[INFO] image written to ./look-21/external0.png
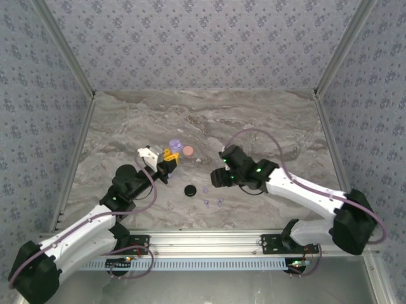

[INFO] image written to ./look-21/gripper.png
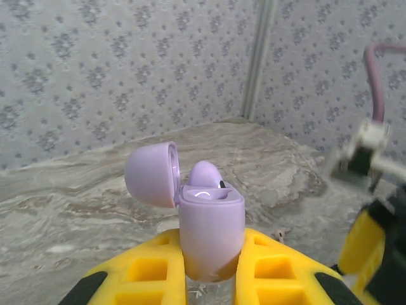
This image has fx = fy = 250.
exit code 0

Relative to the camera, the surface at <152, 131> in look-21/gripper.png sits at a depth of 28.2 inches.
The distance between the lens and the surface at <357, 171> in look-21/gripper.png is 7.4 inches.
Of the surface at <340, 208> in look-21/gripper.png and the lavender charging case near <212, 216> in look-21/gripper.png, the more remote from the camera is the surface at <340, 208> in look-21/gripper.png.
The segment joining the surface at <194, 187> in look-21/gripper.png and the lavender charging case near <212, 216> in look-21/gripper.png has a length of 0.9 inches.
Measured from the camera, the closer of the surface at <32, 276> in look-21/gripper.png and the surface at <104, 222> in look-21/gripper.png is the surface at <32, 276> in look-21/gripper.png.
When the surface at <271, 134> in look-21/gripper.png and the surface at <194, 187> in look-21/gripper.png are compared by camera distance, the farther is the surface at <271, 134> in look-21/gripper.png.
